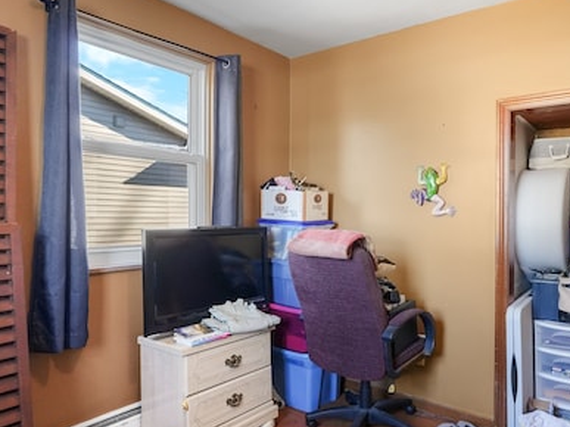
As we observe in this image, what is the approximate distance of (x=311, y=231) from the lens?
2.06 meters

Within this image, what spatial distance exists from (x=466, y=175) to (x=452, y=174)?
8 cm

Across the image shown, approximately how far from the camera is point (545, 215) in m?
2.09

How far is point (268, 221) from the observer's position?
2.95 m

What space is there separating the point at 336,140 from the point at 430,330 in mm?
1491

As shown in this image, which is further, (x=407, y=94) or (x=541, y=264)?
(x=407, y=94)

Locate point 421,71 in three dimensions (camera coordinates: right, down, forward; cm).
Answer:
(87, -89, 257)

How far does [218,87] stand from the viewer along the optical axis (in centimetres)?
275

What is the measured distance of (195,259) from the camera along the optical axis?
2372 millimetres

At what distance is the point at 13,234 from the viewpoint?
1778mm

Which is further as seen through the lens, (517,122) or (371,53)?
(371,53)

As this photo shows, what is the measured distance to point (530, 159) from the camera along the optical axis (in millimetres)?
2377

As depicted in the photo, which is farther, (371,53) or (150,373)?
(371,53)

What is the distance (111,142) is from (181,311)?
0.96 m

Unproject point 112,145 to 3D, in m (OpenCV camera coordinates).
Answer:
(-0.88, -0.36, 2.40)

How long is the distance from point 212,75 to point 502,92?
1.77 meters

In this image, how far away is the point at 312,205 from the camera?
2.82 metres

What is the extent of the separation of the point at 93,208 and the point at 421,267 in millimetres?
1881

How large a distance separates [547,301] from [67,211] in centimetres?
247

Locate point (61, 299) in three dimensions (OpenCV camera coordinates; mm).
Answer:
(-956, 382, 2023)

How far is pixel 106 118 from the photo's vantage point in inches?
95.1
